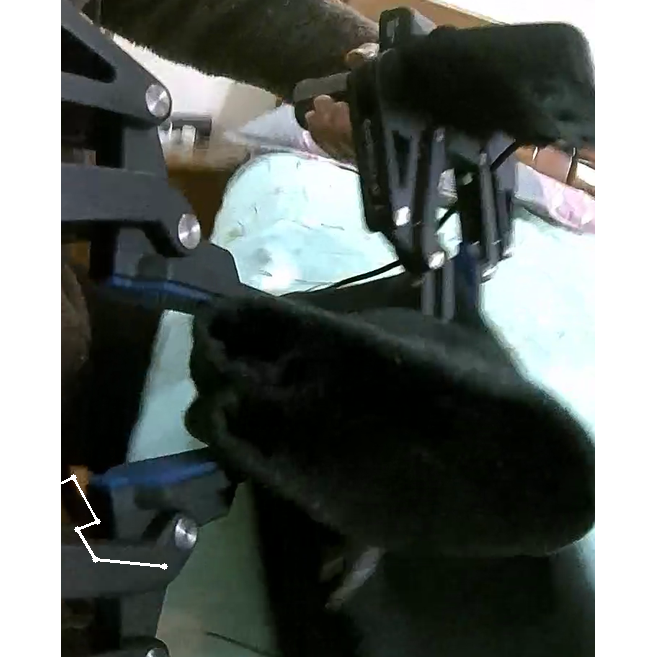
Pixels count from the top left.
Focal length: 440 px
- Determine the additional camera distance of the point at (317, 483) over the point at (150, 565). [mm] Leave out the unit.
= 23
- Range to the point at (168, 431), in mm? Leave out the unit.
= 218
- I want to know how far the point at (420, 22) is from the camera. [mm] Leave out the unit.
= 166
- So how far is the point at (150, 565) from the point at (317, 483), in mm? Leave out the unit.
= 38
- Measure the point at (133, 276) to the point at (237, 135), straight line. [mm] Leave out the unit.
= 1223
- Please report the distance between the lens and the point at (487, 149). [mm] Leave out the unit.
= 204
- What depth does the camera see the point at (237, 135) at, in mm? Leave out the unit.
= 1151
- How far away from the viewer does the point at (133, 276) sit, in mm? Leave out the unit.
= 75
